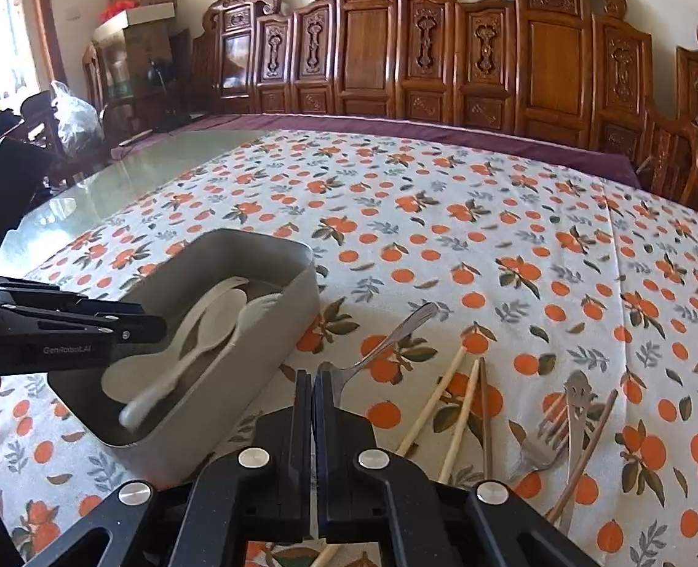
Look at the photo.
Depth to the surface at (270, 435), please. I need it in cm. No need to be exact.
Maybe 9cm.

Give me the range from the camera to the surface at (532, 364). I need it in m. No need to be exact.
0.26m from the camera.

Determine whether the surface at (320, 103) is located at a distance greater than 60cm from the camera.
Yep.

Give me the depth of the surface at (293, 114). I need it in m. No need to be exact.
1.54m.

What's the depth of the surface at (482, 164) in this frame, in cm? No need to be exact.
58cm.

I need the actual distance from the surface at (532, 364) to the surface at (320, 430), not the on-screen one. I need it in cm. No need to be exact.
approx 22cm

